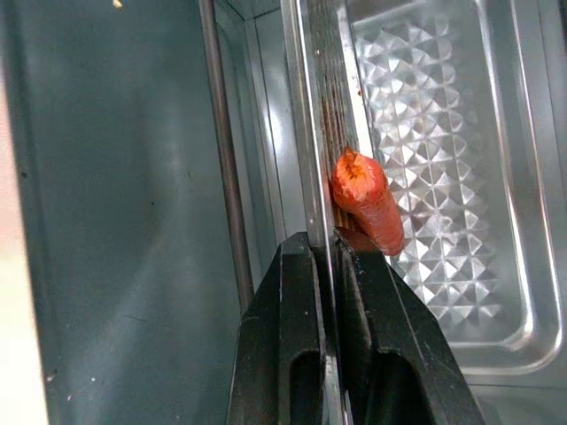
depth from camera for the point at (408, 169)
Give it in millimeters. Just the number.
214
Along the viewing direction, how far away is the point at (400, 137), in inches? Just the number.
8.4
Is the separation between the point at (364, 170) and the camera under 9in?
yes
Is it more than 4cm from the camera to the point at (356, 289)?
yes
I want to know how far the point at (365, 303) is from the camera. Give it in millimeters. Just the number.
63
